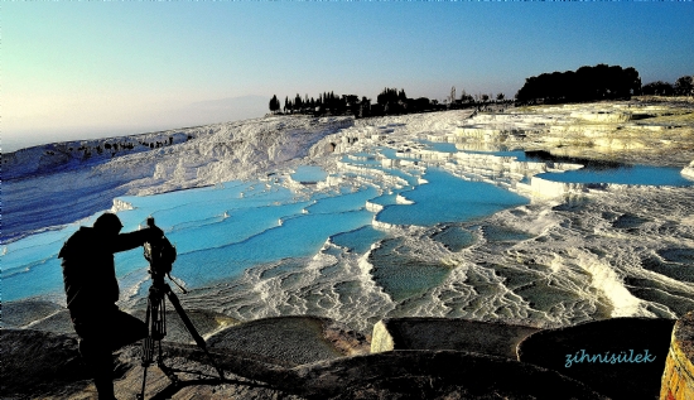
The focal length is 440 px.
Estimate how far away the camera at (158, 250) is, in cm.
251.2
